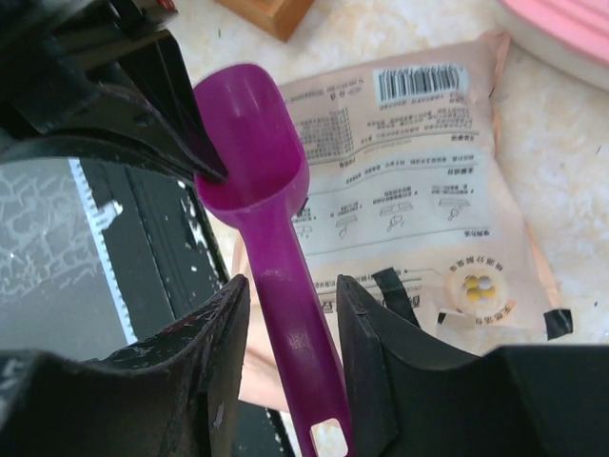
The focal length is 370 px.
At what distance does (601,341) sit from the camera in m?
0.31

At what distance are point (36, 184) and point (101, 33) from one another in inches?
16.29

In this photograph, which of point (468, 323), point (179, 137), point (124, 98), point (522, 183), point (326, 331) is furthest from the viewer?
point (522, 183)

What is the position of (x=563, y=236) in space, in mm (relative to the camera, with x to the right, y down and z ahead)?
(226, 4, 322)

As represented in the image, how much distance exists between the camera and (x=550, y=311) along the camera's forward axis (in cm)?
25.2

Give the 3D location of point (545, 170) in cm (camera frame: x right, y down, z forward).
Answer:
(21.4, -5.4, 32.7)

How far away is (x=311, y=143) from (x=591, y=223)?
0.25m

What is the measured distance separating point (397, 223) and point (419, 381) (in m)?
0.23

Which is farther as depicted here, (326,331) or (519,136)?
(519,136)

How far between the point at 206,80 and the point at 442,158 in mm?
172

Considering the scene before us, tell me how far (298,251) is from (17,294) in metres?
0.45

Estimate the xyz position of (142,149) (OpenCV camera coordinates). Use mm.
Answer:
(-72, -36, 164)

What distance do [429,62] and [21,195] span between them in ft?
1.57

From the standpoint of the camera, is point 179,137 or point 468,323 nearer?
point 179,137

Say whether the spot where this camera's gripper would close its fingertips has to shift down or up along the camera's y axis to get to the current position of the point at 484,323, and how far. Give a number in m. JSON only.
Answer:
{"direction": "down", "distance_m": 0.042}

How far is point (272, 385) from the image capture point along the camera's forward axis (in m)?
0.29

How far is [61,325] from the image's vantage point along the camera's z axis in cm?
42.7

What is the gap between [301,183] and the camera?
0.586 ft

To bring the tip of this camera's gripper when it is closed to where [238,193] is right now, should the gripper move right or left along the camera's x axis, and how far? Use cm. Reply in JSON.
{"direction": "left", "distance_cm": 3.3}

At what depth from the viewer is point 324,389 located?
0.14 metres

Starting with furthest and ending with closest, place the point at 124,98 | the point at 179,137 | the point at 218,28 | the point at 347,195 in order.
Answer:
the point at 218,28, the point at 347,195, the point at 179,137, the point at 124,98

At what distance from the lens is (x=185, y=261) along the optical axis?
40.0cm

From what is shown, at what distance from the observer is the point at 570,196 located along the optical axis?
322 mm

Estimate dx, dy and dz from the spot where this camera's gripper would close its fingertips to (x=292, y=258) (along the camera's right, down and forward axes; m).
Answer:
(-0.001, -0.009, 0.005)

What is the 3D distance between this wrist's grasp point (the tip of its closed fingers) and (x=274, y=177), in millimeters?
80

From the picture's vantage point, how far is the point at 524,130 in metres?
0.33

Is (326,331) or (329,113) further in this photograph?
(329,113)
